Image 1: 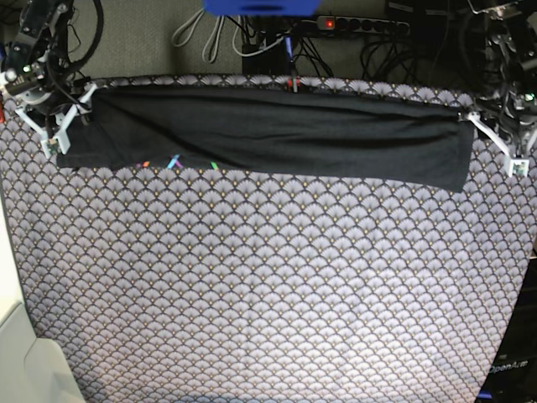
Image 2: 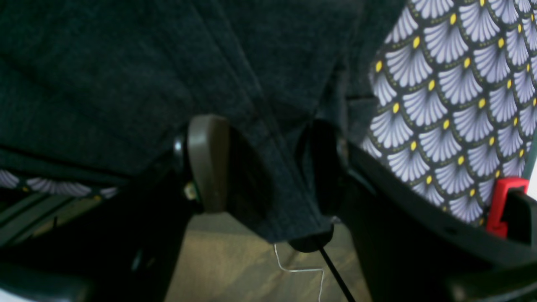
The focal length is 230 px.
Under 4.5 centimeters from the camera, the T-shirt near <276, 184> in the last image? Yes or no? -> no
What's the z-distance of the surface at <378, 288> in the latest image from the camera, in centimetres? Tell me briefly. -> About 7.0 centimeters from the camera.
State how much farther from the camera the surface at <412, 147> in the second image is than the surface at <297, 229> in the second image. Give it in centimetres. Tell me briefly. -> Close to 3.8 centimeters.
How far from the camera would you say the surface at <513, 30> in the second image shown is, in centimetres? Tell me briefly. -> Maybe 14.4 centimeters.
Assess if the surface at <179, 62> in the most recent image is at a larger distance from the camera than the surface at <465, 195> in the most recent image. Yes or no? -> no
